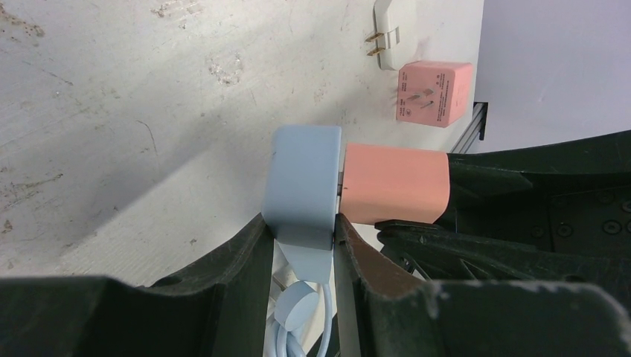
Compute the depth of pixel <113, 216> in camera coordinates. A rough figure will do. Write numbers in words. Fifteen centimetres.
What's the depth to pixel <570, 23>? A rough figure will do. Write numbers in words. Fifty-two centimetres.
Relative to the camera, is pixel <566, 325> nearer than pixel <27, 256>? Yep.
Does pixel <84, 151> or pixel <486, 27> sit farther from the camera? Pixel <486, 27>.
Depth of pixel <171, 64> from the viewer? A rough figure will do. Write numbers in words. Sixteen centimetres.
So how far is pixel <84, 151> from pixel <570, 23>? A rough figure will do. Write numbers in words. Sixty-nine centimetres.
